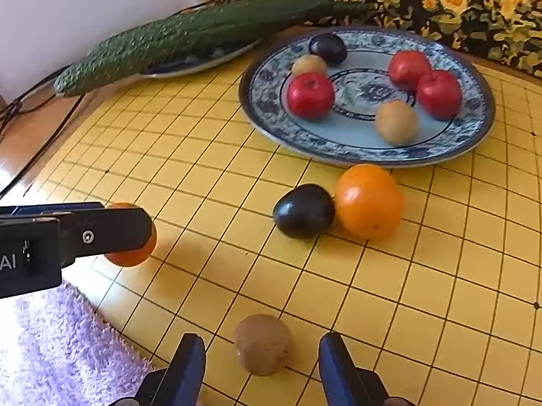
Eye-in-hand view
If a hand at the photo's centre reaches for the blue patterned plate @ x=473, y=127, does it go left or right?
right
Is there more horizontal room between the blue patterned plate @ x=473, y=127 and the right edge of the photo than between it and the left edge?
no
